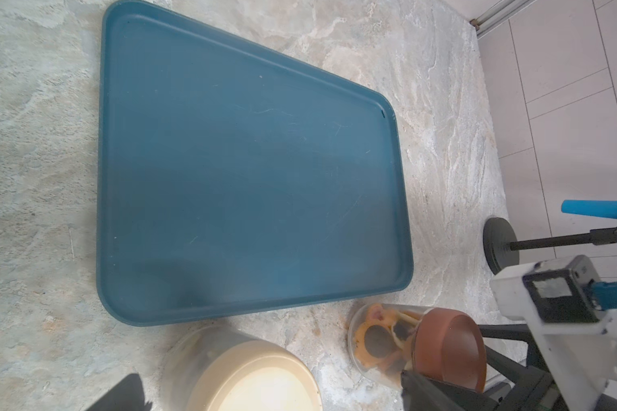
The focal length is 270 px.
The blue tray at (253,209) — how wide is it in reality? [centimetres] around 26.8 centimetres
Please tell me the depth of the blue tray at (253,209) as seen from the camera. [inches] around 10.7 inches
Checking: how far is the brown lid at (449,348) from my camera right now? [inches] around 9.7 inches
